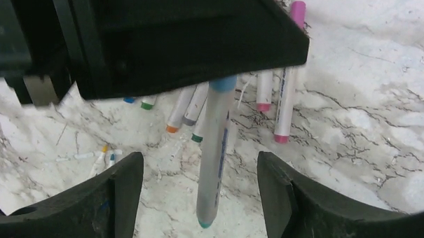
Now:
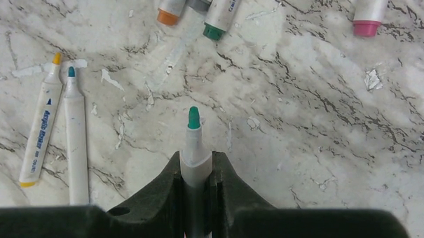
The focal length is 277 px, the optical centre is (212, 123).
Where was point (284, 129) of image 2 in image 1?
[241, 197]
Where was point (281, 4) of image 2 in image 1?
[235, 123]
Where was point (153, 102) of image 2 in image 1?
[161, 177]
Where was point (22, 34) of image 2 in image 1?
[85, 133]
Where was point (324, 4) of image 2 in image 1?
[259, 124]
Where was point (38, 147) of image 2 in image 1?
hidden
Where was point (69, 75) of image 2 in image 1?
[111, 159]
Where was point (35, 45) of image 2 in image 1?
[91, 140]
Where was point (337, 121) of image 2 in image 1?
hidden
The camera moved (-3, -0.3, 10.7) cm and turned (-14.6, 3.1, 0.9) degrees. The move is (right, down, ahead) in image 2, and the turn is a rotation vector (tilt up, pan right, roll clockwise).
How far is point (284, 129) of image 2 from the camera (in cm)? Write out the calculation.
In image 1: (241, 197)
Lens distortion: small
Corrected for the turn = (241, 197) rotated by (14.6, -3.1, -0.9) degrees = (226, 124)
Disparity in x = 226 - 284 = -58 px
Pixels from centre = 226 - 212 = 14 px
Depth = (focal length × move right - pixels from centre × move ahead) / disparity = (277 × (-3) - 14 × 10.7) / (-58) = (-831 - 149.8) / (-58) = -980.8 / (-58) = 16.9 cm
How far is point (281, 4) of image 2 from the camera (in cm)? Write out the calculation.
In image 1: (235, 123)
Lens distortion: small
Corrected for the turn = (235, 123) rotated by (14.6, -3.1, -0.9) degrees = (220, 51)
Disparity in x = 220 - 281 = -61 px
Pixels from centre = 220 - 212 = 8 px
Depth = (focal length × move right - pixels from centre × move ahead) / disparity = (277 × (-3) - 8 × 10.7) / (-61) = (-831 - 85.6) / (-61) = -916.6 / (-61) = 15.0 cm
